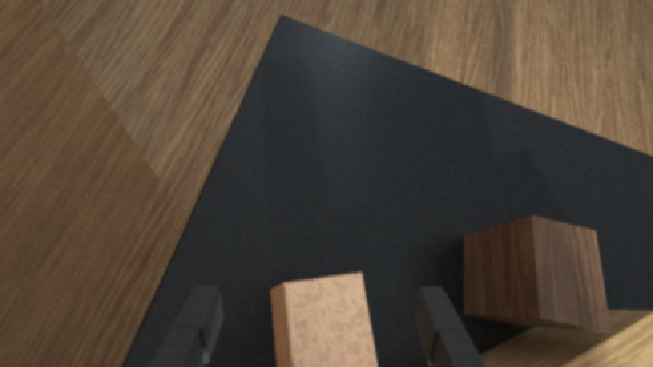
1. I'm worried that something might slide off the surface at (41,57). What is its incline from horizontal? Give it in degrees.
90°.
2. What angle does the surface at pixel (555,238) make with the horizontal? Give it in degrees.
0°.
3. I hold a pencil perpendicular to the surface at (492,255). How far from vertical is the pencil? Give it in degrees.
90°.
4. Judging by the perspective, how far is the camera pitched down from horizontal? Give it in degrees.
68°.
